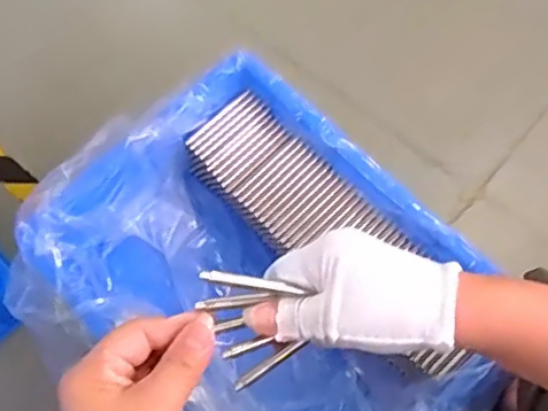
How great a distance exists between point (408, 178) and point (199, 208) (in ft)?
1.28

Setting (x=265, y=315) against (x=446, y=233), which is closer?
(x=265, y=315)

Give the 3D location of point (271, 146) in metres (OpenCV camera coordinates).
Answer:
(-0.001, -0.063, 0.706)

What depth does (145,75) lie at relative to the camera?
3.544ft

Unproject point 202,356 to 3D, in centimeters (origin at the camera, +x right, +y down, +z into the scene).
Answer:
(-3.9, 8.3, 35.7)

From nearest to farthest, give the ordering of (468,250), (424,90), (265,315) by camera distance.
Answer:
(265,315)
(468,250)
(424,90)

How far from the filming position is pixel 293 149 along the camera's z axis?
0.70m

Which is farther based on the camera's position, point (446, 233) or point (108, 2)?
point (108, 2)

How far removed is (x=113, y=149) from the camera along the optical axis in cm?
63.0

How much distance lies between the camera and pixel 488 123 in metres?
0.95

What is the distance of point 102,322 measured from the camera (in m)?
0.60

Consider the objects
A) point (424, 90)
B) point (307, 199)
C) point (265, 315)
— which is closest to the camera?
point (265, 315)

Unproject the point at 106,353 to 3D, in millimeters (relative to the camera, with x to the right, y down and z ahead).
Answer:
(-89, 79, 350)

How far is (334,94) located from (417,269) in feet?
2.36

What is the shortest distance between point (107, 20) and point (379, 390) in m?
0.78

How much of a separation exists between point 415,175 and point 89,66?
1.834 feet

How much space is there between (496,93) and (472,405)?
23.45 inches

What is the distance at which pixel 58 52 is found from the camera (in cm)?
109.9

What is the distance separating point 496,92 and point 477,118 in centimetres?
7.0

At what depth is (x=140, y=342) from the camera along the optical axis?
1.186 ft

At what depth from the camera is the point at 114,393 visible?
1.113 ft

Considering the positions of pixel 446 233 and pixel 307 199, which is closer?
pixel 446 233

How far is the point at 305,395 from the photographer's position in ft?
2.12
